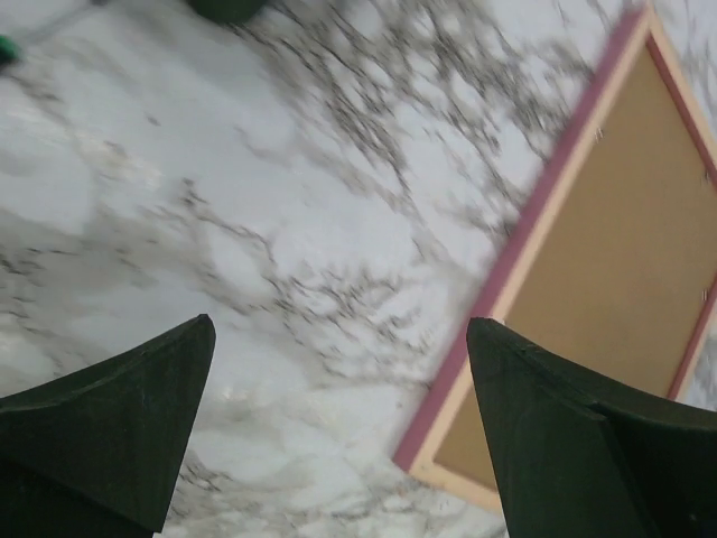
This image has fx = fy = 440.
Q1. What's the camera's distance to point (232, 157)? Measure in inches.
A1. The camera is 9.2 in from point (232, 157).

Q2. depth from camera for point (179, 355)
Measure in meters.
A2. I'd say 0.121 m.

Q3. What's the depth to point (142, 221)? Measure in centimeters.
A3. 21.5 cm, roughly.

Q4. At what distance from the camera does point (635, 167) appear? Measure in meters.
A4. Looks like 0.409 m.

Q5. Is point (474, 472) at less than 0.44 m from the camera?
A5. yep

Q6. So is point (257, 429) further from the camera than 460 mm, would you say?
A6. nope

